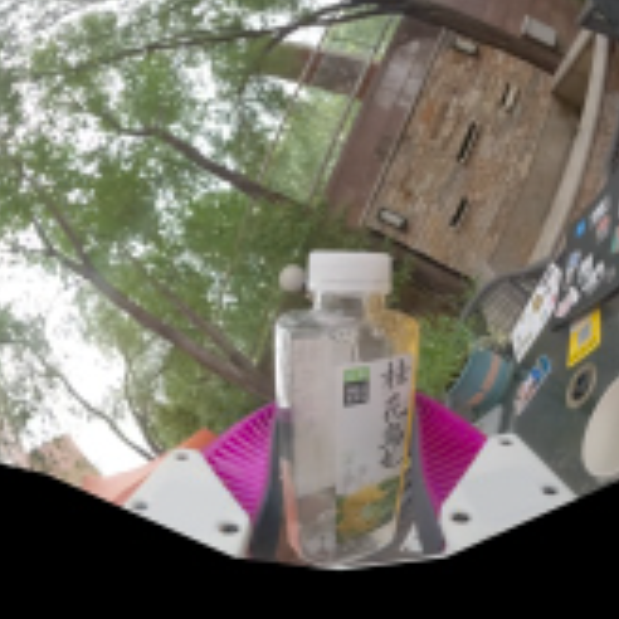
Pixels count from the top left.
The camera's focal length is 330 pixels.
Seen from the camera, point (379, 13) lies at a depth of 2.5m.
From where the picture was taken, point (364, 1) is about 2.5m away.
The actual distance between point (379, 13) and point (273, 205) is close to 2.6m.
